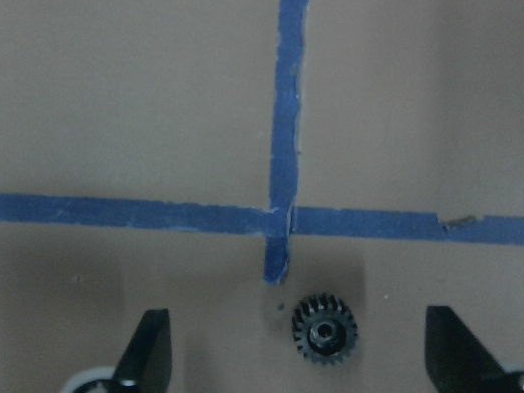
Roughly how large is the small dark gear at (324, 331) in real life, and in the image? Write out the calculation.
Actual span ≈ 2.4 cm
Edge pixels: (324, 293), (324, 363)
Span in the image = 363 - 293 = 70 px
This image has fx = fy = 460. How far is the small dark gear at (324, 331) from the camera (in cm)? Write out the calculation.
Distance = focal length * actual span / span in the image = 460 * 2.4 / 70 = 15.8 cm
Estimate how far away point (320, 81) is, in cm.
15.5
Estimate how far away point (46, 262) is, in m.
0.16
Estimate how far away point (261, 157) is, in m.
0.16
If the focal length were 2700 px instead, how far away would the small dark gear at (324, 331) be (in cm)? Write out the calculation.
Distance = focal length * actual span / span in the image = 2700 * 2.4 / 70 = 92.6 cm
